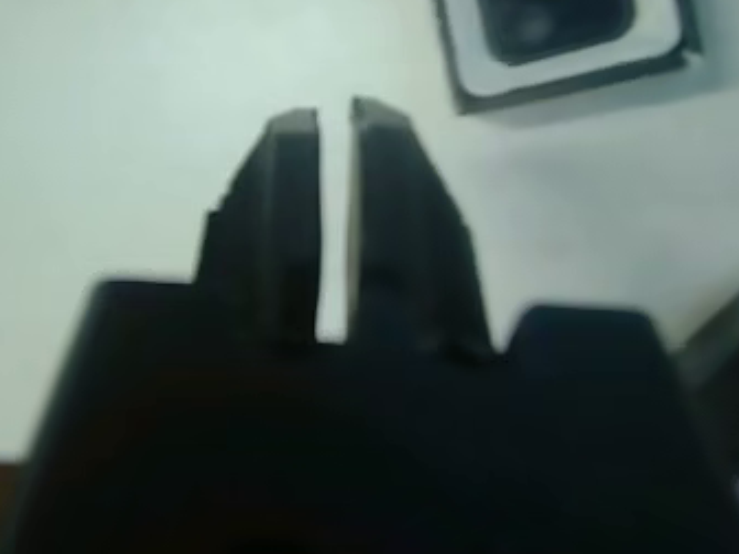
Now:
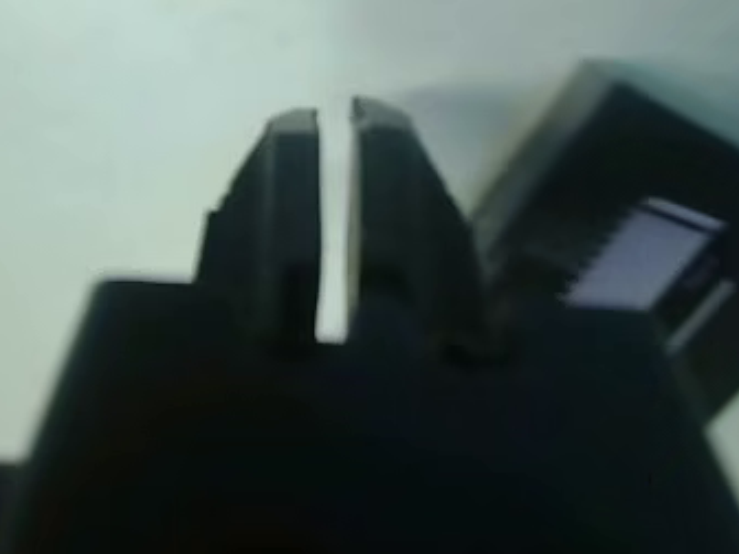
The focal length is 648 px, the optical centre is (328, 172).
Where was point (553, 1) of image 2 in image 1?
out of view
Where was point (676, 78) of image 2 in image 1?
out of view
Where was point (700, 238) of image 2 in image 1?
out of view
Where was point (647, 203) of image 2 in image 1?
out of view
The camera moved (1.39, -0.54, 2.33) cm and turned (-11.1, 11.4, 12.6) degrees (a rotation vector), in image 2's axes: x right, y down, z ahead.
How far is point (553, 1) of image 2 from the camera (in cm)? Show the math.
In image 1: out of view, so can't triangulate
Estimated depth ≈ 12.9 cm
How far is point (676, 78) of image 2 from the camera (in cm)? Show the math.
In image 1: out of view, so can't triangulate
Estimated depth ≈ 12.9 cm
